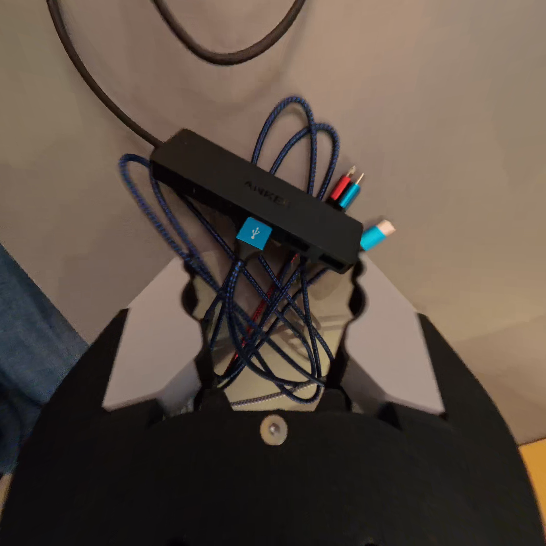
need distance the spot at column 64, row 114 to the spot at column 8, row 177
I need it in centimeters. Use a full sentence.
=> The distance from the spot at column 64, row 114 to the spot at column 8, row 177 is 5.2 cm.
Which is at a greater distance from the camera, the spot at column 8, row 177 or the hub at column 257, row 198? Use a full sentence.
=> Between the spot at column 8, row 177 and the hub at column 257, row 198, the greater distance from the camera belongs to the spot at column 8, row 177.
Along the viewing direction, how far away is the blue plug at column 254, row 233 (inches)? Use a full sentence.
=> The distance between the lens and the blue plug at column 254, row 233 is 4.1 in.
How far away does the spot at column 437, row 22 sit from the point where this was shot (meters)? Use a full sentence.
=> The spot at column 437, row 22 sits 0.114 m from the camera.
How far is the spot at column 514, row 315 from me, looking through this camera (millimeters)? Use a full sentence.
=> Seen from the camera, the spot at column 514, row 315 lies at a depth of 162 mm.
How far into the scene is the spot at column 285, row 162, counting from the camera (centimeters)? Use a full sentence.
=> The spot at column 285, row 162 lies at roughly 13.3 cm from the camera.
